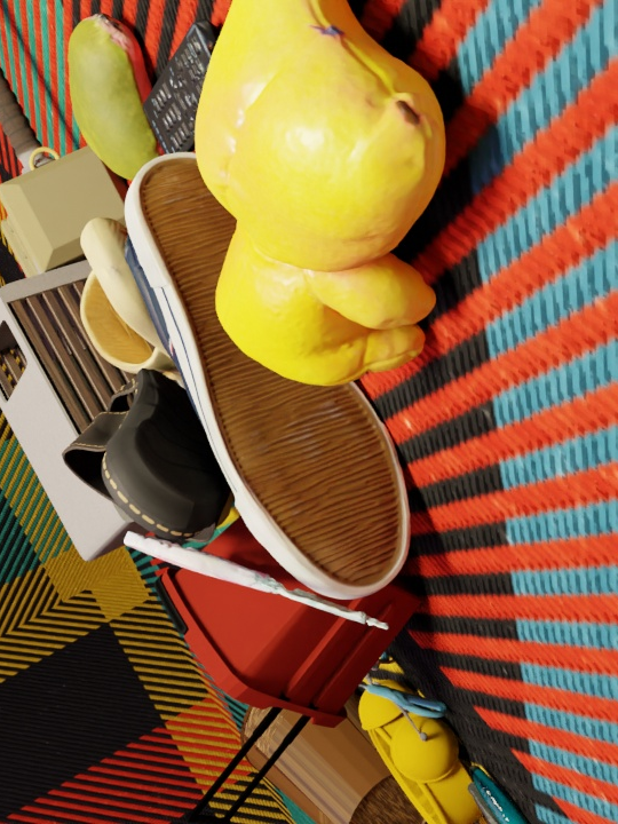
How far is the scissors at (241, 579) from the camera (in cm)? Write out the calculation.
Edge pixels: (123, 537), (387, 626)
Real size parallel to the image plane ≈ 15.6 cm
Size in pixels = √((387 − 123)² + (626 − 537)²) = 279 px
Focal length ≈ 1050 px
Distance from the camera = focal length × real size ÷ size in pixels = 1050 × 15.6 ÷ 279 = 58.7 cm
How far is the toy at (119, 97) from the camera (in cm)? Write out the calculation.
Edge pixels: (101, 13), (123, 178)
Real size parallel to the image plane ≈ 11.5 cm
Size in pixels = √((123 − 101)² + (178 − 13)²) = 166 px
Distance from the camera = focal length × real size ÷ size in pixels = 1050 × 11.5 ÷ 166 = 72.7 cm
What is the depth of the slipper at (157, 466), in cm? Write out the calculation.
Edge pixels: (101, 413), (220, 524)
Real size parallel to the image plane ≈ 11.1 cm
Size in pixels = √((220 − 101)² + (524 − 413)²) = 163 px
Distance from the camera = focal length × real size ÷ size in pixels = 1050 × 11.1 ÷ 163 = 71.5 cm
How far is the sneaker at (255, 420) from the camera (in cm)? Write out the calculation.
Edge pixels: (177, 153), (365, 597)
Real size parallel to the image plane ≈ 30.8 cm
Size in pixels = √((365 − 177)² + (597 − 153)²) = 482 px
Distance from the camera = focal length × real size ÷ size in pixels = 1050 × 30.8 ÷ 482 = 67.1 cm
